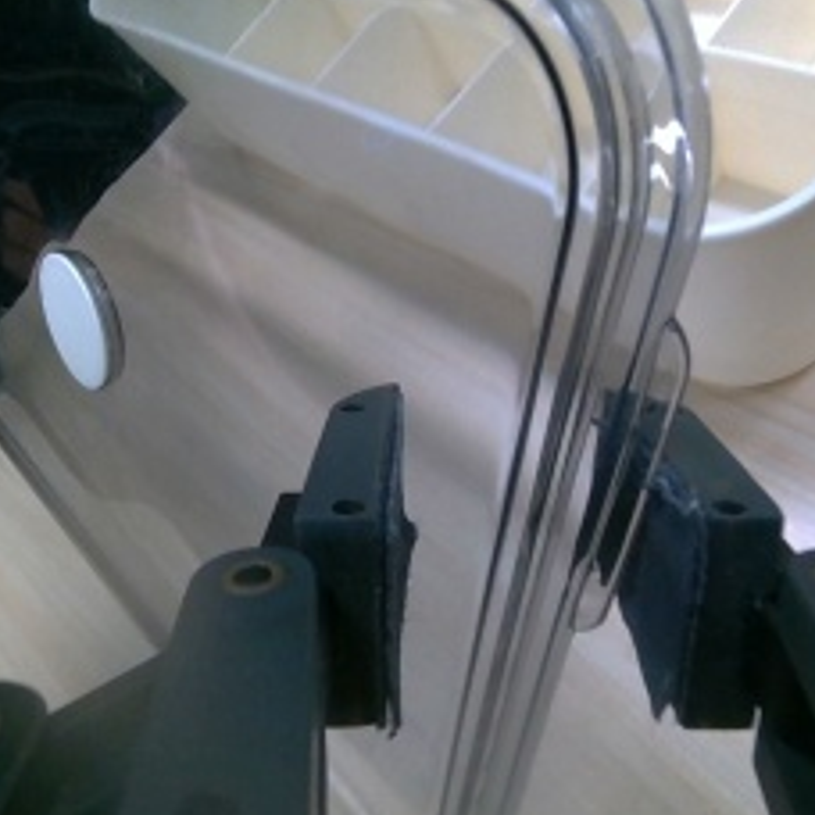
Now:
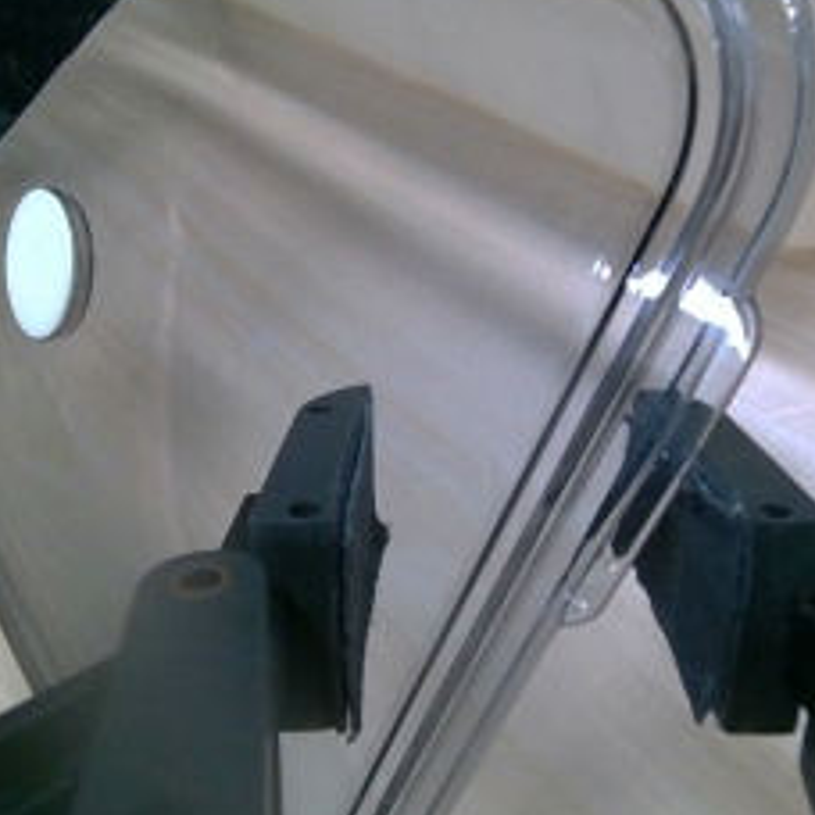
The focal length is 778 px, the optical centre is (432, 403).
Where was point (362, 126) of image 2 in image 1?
[364, 269]
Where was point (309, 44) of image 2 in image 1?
[316, 193]
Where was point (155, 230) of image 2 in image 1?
[185, 358]
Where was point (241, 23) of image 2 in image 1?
[256, 171]
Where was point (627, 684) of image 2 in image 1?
[595, 757]
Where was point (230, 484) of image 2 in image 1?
hidden
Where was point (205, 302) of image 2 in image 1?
[231, 423]
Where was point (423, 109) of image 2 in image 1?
[415, 255]
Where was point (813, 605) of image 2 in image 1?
on the gripper
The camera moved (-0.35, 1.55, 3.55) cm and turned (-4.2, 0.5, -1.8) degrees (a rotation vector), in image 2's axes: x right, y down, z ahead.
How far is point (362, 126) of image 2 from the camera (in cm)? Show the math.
Match in image 1: (364, 269)
Lens distortion: small
Corrected for the turn = (364, 269) rotated by (4.2, -0.5, 1.8) degrees = (361, 207)
Disparity in y = 207 − 126 = 81 px
Pixels from centre = 207 − 403 = -196 px
Depth = (focal length × move down − pixels from centre × move ahead) ÷ disparity = (778 × 1.55 − (-196) × 3.55) ÷ 81 = (1205.9 − (-695.8)) ÷ 81 = 1901.7 ÷ 81 = 23.5 cm
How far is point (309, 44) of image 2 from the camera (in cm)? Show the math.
Match in image 1: (316, 193)
Lens distortion: small
Corrected for the turn = (316, 193) rotated by (4.2, -0.5, 1.8) degrees = (314, 126)
Disparity in y = 126 − 44 = 82 px
Pixels from centre = 126 − 403 = -277 px
Depth = (focal length × move down − pixels from centre × move ahead) ÷ disparity = (778 × 1.55 − (-277) × 3.55) ÷ 82 = (1205.9 − (-983.35)) ÷ 82 = 2189.25 ÷ 82 = 26.7 cm
